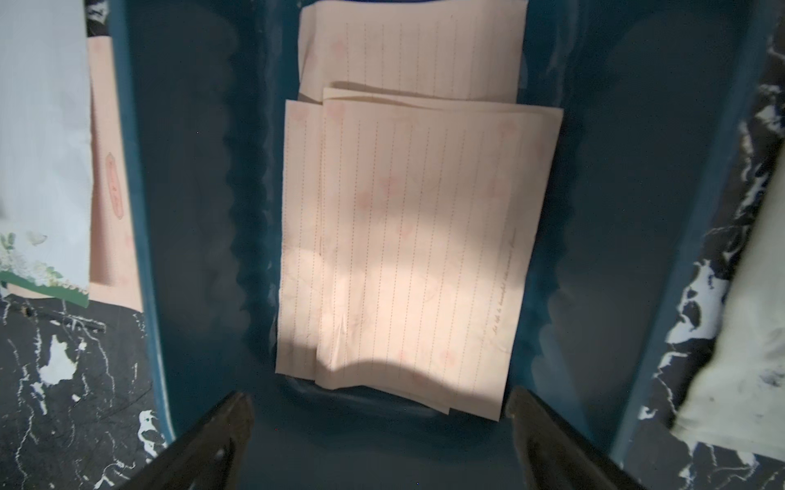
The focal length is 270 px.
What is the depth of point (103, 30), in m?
0.140
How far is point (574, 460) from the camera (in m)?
0.069
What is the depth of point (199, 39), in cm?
9.5
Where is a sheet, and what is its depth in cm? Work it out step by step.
Location: (445, 48)
Opposite edges: (298, 51), (521, 51)
Size in the image = 521 - 298 = 223 px
True size: about 9.8 cm
Distance = focal length * true size / size in the image = 270 * 9.8 / 223 = 11.9 cm
